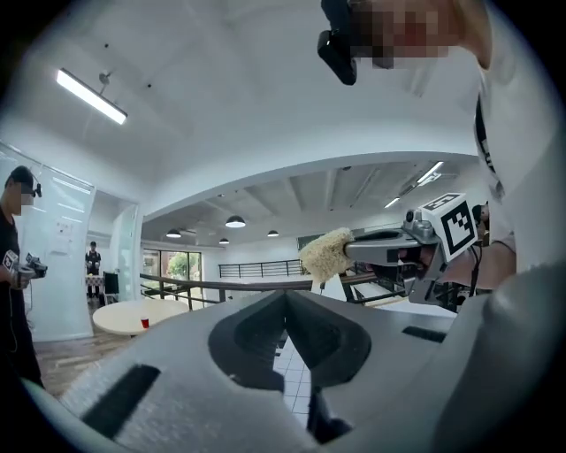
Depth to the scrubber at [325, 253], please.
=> 19.5 cm
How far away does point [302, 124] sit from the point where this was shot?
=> 143.9 cm
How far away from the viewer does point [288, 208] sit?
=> 665.2 cm
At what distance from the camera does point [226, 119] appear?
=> 186.3 cm
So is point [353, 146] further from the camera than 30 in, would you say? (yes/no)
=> yes
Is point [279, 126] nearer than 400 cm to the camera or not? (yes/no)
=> yes
